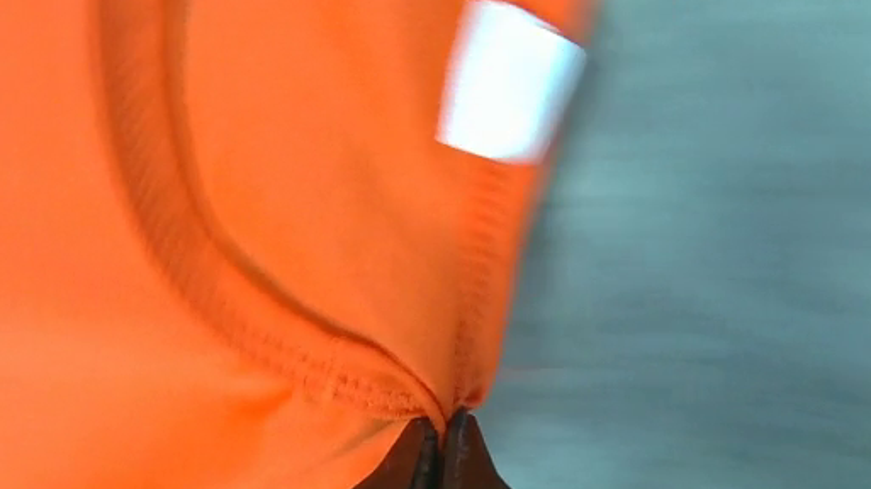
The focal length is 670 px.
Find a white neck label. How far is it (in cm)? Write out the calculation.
Position in the image: (506, 82)
Opposite edges: (489, 159), (531, 12)
Apparent span = √((531 - 489)² + (159 - 12)²) = 153 px
True span ≈ 3.0 cm
Distance = focal length × true span / apparent span = 670 × 3.0 / 153 = 13.1 cm
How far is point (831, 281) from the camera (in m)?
0.165
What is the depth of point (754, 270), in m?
0.164
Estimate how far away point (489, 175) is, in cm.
14.9
